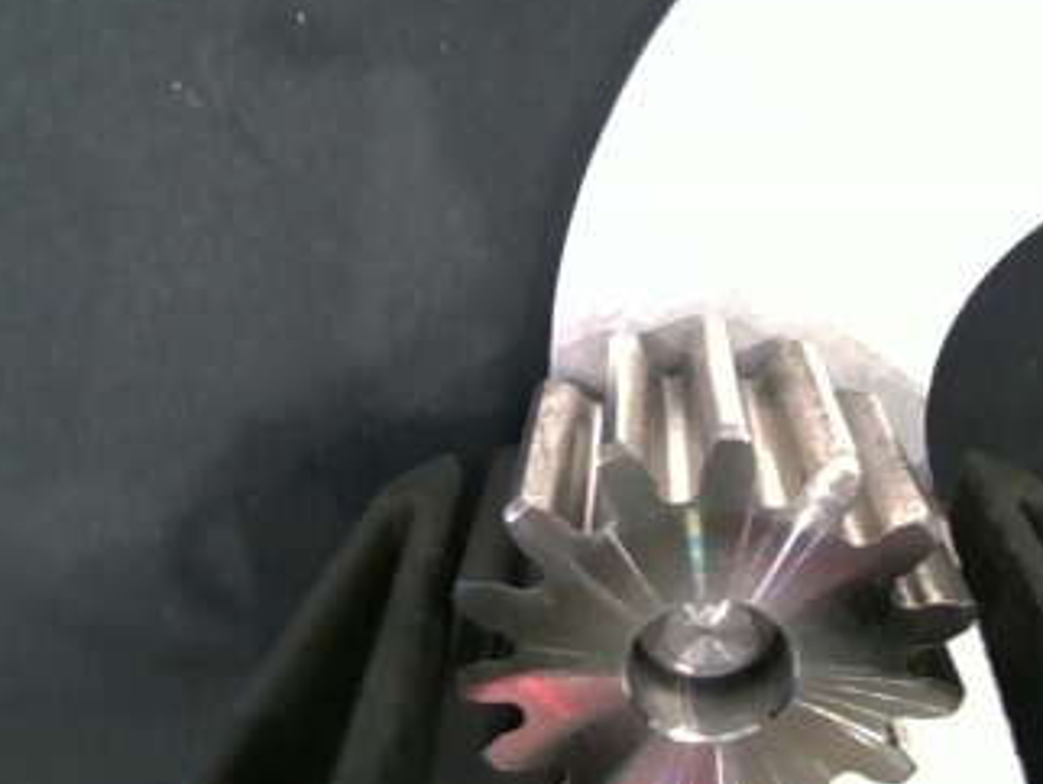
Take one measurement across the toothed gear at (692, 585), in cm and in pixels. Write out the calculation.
Actual size ≈ 4.8 cm
Opposite edges: (508, 511), (961, 695)
Apparent size = √((961 - 508)² + (695 - 511)²) = 489 px
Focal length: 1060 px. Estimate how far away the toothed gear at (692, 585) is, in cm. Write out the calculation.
Distance = focal length · actual size / apparent size = 1060 · 4.8 / 489 = 10.4 cm
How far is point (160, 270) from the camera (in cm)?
12.3
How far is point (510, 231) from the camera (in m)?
0.120
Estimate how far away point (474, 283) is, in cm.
12.3
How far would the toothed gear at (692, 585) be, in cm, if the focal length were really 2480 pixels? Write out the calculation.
Distance = focal length · actual size / apparent size = 2480 · 4.8 / 489 = 24.3 cm
